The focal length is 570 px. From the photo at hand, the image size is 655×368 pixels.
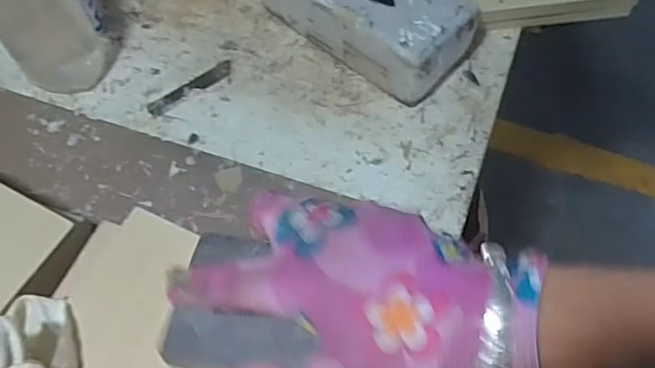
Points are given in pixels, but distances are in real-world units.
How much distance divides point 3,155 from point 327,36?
1.007 ft

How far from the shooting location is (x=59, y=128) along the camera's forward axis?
52.3cm

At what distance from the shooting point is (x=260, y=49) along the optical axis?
1.927 ft

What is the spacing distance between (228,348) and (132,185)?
26.4 centimetres

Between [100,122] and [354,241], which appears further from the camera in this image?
[100,122]

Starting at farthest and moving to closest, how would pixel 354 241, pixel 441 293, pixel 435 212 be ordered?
pixel 435 212, pixel 354 241, pixel 441 293

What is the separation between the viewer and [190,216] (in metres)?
0.476

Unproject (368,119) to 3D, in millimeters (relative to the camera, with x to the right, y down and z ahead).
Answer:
(40, -60, 541)

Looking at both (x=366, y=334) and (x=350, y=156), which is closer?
(x=366, y=334)

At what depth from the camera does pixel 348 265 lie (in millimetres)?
241

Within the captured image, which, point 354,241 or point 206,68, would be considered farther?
point 206,68

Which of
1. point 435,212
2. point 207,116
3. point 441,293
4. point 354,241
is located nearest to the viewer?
point 441,293

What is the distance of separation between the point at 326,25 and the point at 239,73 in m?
0.099

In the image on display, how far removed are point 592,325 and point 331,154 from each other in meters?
0.339

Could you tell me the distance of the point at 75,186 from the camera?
49.4 cm

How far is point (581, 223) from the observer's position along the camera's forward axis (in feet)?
4.767

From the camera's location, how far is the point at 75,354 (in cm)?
29.3

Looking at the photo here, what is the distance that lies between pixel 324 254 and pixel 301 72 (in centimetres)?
35.3

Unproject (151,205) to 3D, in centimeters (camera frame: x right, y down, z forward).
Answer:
(-14.6, 1.9, 48.5)

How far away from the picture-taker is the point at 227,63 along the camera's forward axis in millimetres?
580

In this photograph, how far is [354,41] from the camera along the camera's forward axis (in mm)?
533

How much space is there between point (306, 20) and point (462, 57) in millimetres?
156

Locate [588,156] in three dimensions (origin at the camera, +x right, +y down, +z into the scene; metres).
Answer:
(0.736, -0.076, 1.562)
